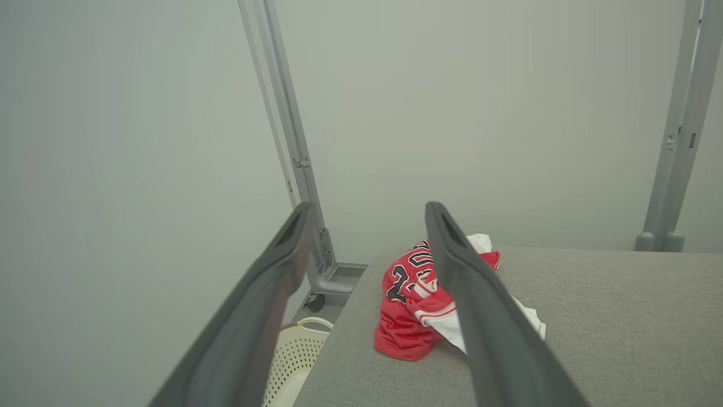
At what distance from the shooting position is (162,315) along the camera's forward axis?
45.9 cm

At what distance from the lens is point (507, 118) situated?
704mm

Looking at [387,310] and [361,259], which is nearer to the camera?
[387,310]

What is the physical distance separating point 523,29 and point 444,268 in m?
0.763

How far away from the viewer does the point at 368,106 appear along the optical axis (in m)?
0.797

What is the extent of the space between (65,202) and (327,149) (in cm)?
63.2

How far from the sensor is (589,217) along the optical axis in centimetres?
73.1

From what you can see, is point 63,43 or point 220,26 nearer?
point 63,43

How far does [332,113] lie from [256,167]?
0.938ft

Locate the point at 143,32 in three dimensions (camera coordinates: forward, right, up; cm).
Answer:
(44.2, -36.3, 27.0)

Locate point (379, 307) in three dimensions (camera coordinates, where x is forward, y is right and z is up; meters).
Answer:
(0.447, 0.030, -0.184)

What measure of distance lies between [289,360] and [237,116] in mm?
593

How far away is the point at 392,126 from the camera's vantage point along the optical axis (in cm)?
79.9

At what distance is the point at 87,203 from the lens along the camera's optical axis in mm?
367

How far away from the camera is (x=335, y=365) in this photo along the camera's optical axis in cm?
36.9

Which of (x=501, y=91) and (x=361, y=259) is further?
(x=361, y=259)

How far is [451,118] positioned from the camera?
0.746 metres
